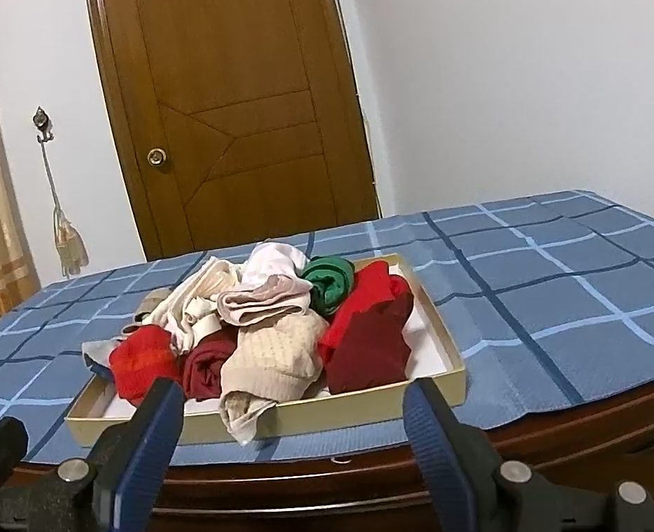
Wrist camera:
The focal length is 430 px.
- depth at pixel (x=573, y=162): 30.1 inches
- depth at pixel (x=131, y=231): 55.6 inches
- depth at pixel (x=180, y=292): 14.6 inches
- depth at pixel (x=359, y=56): 59.5 inches
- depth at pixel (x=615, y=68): 22.6 inches
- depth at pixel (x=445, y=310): 16.2 inches
